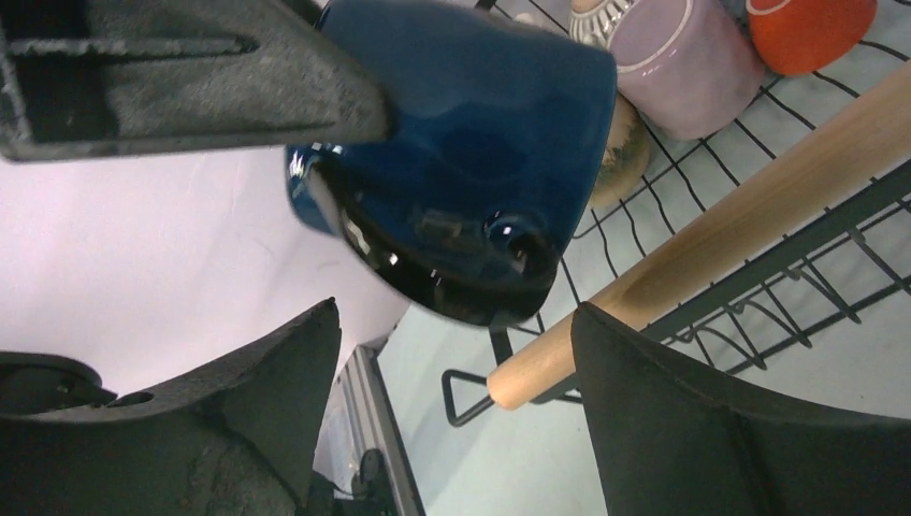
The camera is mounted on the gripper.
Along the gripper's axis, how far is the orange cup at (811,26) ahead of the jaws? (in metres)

It's 0.214 m.

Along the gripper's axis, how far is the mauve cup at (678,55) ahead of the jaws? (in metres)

It's 0.220 m.

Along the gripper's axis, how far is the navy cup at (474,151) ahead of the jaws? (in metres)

It's 0.018 m.

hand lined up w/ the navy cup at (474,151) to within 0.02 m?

no

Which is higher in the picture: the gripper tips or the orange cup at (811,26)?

In the picture, the orange cup at (811,26) appears higher than the gripper tips.

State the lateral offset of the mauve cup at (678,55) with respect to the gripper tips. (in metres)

Around 0.150 m right.

